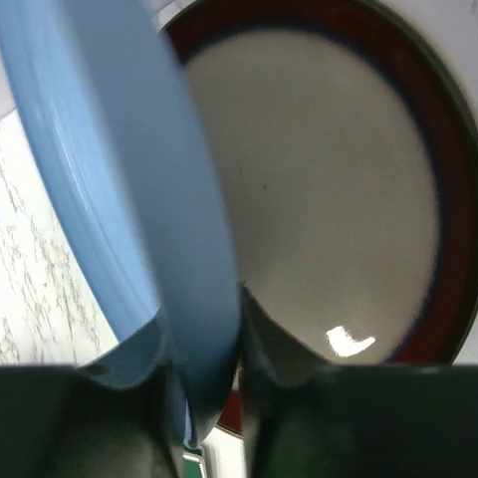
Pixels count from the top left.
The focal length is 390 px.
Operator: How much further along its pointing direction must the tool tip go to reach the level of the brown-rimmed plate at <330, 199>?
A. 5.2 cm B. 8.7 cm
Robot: A. 5.2 cm
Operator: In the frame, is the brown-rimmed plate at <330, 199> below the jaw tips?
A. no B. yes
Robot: A. no
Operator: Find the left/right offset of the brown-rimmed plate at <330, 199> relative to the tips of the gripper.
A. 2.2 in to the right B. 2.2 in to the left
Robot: A. 2.2 in to the right
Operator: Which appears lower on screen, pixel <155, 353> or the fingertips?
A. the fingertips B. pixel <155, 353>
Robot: B. pixel <155, 353>
